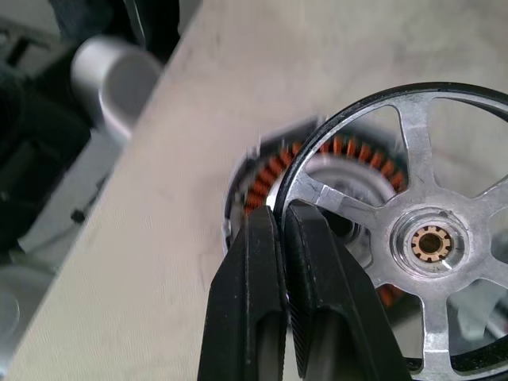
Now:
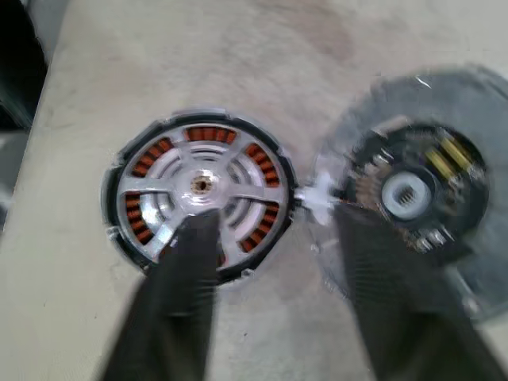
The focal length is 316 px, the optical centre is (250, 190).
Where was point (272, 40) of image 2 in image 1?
[461, 50]
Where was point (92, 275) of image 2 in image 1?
[180, 247]
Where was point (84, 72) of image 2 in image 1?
[235, 18]
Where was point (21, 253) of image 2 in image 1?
[120, 196]
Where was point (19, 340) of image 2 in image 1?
[97, 282]
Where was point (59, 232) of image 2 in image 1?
[161, 189]
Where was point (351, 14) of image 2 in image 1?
out of view
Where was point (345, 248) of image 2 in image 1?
on the gripper
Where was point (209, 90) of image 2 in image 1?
[365, 88]
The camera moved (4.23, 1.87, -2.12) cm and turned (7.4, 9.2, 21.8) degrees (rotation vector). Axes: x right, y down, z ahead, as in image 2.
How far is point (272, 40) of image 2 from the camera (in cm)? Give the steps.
Same point in image 1: (461, 50)
Lens distortion: small
Without the rotation = (461, 50) rotated by (-7.4, -9.2, -21.8) degrees = (336, 54)
Shift in x = 336 - 272 = 64 px
Pixels from centre = 336 - 250 = 86 px
Depth = (focal length · move right - pixels from centre · move ahead) / shift = (316 · 4.23 - 86 · (-2.12)) / 64 = (1336.68 - (-182.32)) / 64 = 1519 / 64 = 23.7 cm
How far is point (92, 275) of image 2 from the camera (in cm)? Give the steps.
Same point in image 1: (180, 247)
Lens distortion: small
Without the rotation = (180, 247) rotated by (-7.4, -9.2, -21.8) degrees = (159, 327)
Shift in x = 159 - 92 = 67 px
Pixels from centre = 159 - 250 = -91 px
Depth = (focal length · move right - pixels from centre · move ahead) / shift = (316 · 4.23 - (-91) · (-2.12)) / 67 = (1336.68 - 192.92) / 67 = 1143.76 / 67 = 17.1 cm
